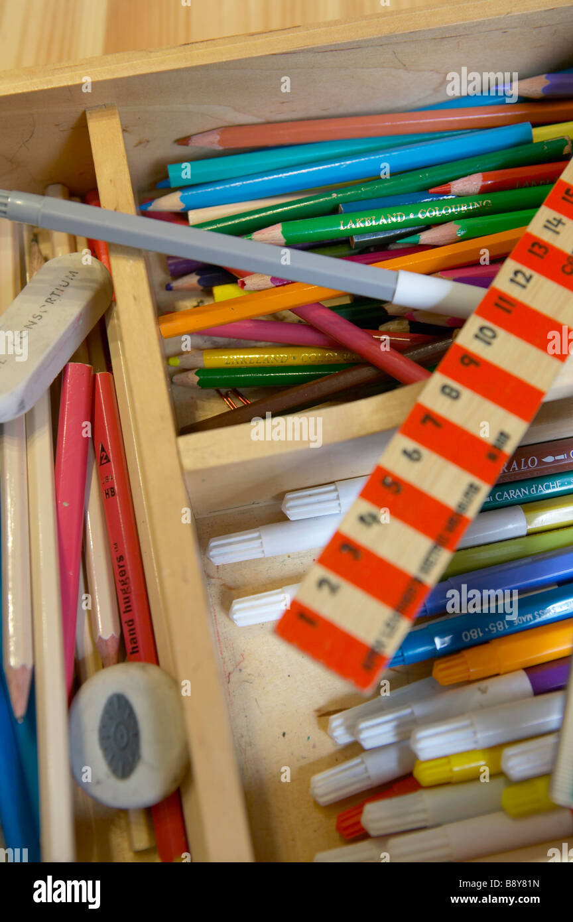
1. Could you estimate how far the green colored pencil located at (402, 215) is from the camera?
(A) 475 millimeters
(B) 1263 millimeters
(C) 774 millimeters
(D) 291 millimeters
D
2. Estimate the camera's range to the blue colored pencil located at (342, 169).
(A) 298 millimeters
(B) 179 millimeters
A
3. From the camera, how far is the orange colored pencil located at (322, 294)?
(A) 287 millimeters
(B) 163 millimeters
A
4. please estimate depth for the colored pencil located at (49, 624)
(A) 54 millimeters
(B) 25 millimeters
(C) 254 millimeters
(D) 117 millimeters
C
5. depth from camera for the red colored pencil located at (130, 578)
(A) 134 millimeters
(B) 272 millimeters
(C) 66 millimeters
B
